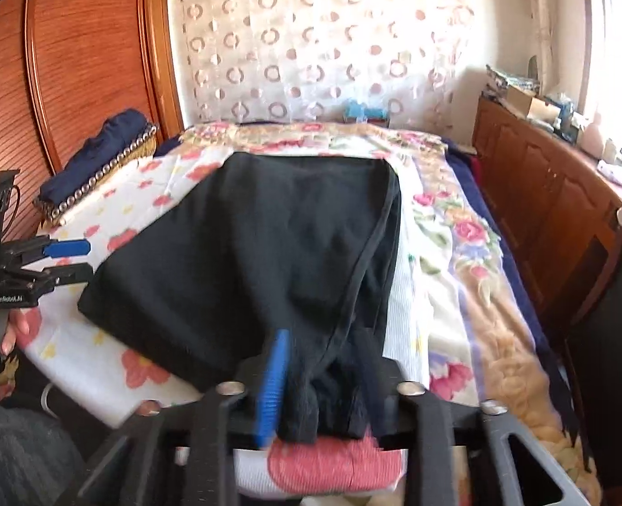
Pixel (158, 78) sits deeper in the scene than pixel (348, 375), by 96.4 centimetres.
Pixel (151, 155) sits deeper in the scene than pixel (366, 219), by 35.8 centimetres.
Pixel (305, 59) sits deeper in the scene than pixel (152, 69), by 59.8 centimetres.
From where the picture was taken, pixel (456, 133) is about 178.2 centimetres away.
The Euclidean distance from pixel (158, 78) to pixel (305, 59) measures 103.4 centimetres.
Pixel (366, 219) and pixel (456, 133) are 199.3 centimetres apart.
